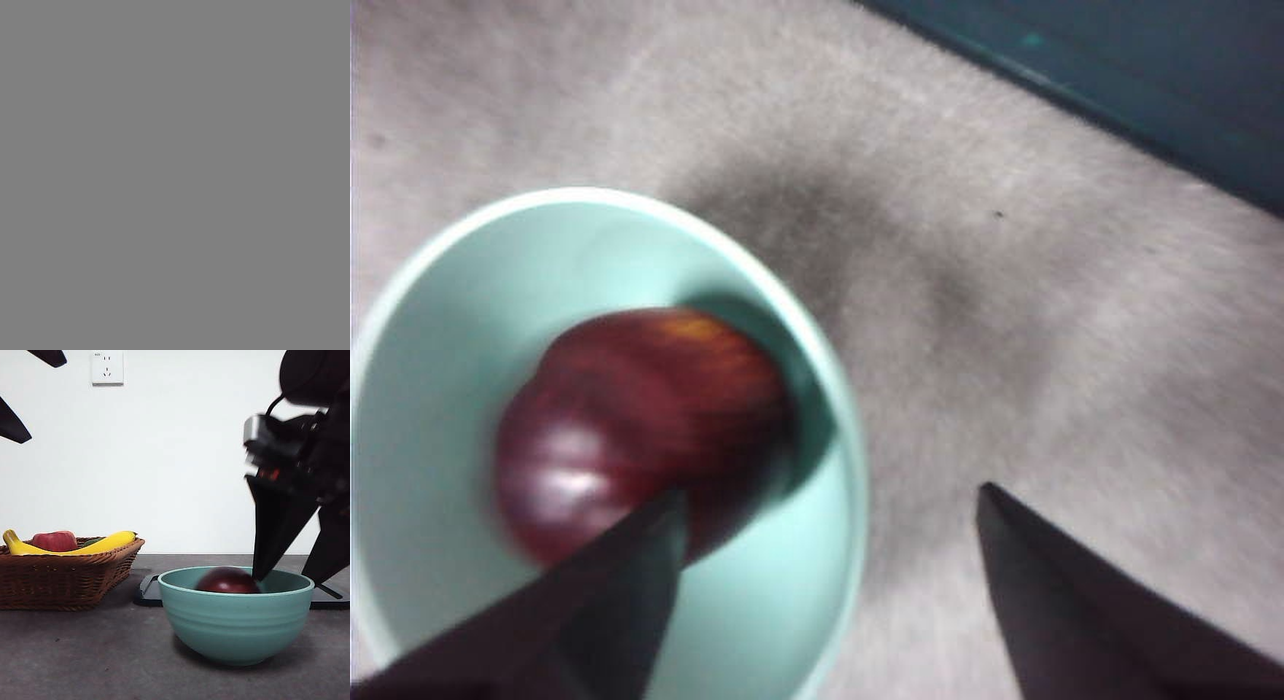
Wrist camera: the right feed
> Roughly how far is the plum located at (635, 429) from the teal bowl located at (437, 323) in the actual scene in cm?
5.5 cm.
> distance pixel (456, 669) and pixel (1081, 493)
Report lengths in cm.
13.1 cm.
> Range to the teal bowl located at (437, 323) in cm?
14.0 cm.
